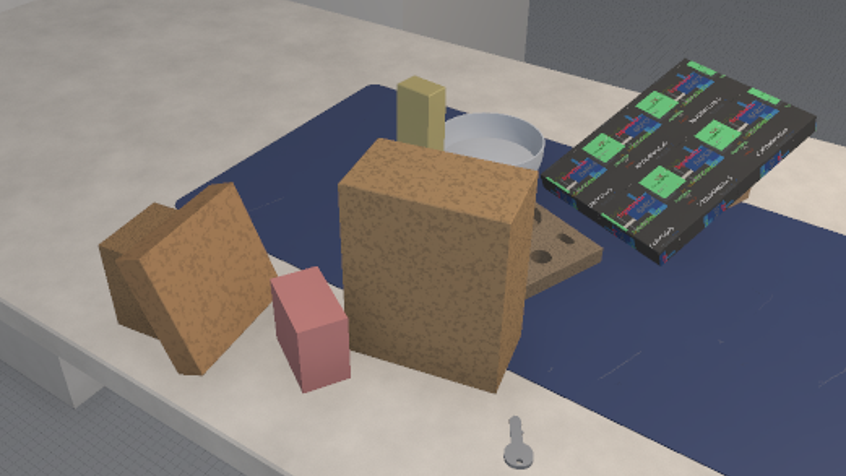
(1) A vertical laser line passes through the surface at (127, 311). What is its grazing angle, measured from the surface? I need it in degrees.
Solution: 0
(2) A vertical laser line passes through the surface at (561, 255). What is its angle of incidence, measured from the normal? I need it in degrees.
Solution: 0
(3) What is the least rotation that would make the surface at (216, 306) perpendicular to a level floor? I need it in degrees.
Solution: 22
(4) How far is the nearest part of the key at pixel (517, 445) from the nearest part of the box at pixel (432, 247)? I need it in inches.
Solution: 0.8
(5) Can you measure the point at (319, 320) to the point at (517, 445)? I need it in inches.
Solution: 5.8
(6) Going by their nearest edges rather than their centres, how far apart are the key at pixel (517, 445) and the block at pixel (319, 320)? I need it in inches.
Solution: 4.4
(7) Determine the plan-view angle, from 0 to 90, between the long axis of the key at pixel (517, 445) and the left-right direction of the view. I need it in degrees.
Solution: 88
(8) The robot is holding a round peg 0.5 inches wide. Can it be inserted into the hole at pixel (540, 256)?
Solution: Yes.
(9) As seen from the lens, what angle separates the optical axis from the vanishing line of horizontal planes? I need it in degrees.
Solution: 37
